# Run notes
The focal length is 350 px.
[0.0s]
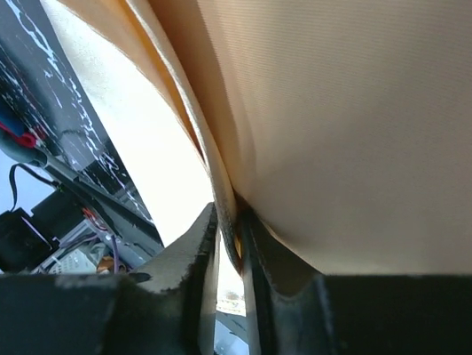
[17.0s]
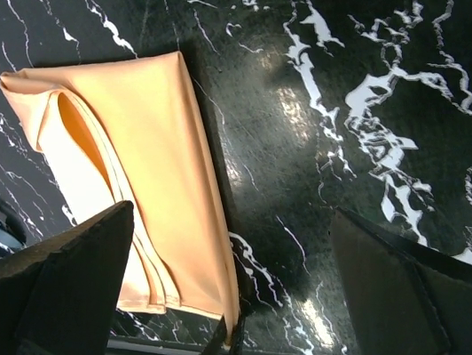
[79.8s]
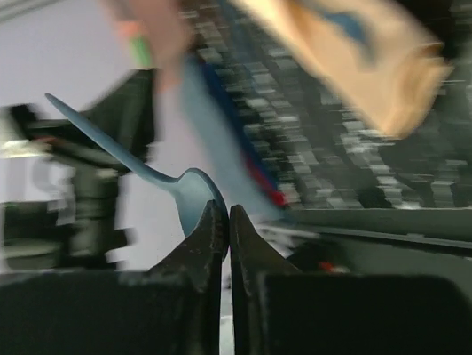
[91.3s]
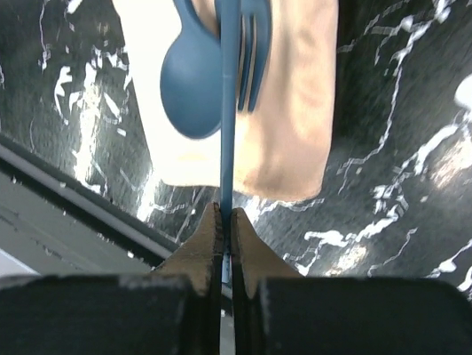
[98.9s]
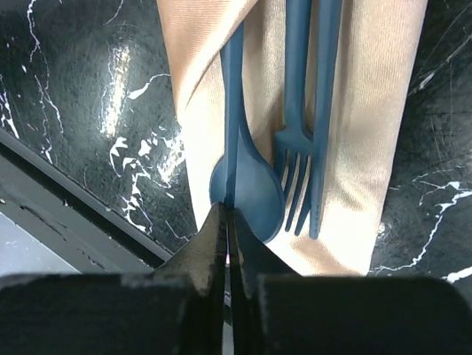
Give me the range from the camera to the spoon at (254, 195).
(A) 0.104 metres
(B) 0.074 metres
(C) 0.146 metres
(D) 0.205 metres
(C) 0.146 metres
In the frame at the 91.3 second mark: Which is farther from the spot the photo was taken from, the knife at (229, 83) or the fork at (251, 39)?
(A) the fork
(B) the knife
(A) the fork
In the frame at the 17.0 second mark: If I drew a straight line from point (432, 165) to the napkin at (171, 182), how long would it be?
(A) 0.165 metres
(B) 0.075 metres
(A) 0.165 metres
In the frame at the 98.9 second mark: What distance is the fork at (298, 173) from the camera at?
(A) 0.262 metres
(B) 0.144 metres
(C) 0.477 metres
(B) 0.144 metres
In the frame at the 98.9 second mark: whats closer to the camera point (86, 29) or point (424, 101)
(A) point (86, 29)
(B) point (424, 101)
(B) point (424, 101)
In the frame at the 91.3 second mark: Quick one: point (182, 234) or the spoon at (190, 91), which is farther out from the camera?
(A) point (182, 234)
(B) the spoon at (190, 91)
(A) point (182, 234)
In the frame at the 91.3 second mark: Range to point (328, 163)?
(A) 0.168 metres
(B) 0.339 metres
(A) 0.168 metres
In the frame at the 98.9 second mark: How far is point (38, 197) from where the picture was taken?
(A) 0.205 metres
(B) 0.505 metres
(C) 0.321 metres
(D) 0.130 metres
(C) 0.321 metres
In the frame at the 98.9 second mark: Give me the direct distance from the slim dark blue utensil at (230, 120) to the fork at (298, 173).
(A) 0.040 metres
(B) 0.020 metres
(A) 0.040 metres
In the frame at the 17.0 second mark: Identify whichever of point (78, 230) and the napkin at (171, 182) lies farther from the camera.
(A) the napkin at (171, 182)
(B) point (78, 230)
(A) the napkin at (171, 182)
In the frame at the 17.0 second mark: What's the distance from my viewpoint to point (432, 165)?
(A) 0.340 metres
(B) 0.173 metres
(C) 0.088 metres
(B) 0.173 metres
